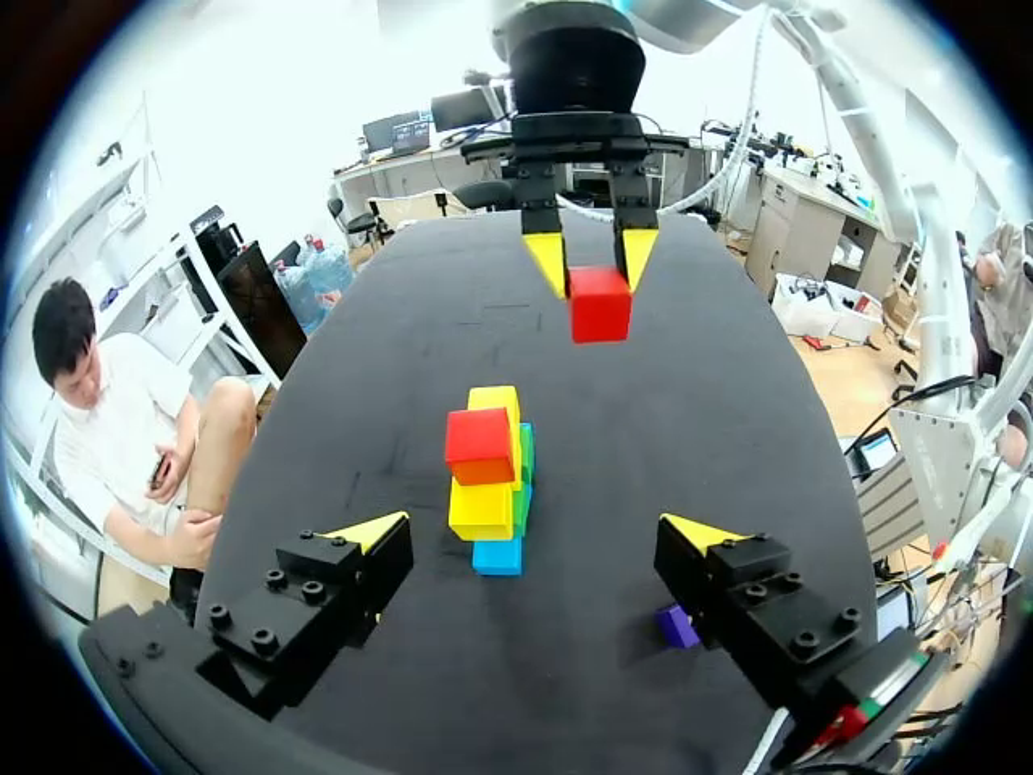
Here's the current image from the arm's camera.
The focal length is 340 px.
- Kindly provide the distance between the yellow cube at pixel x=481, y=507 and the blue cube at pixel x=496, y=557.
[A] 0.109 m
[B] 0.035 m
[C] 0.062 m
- C
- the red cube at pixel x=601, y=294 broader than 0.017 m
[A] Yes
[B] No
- A
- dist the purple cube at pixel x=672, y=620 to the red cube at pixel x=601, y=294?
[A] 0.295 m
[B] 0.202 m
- B
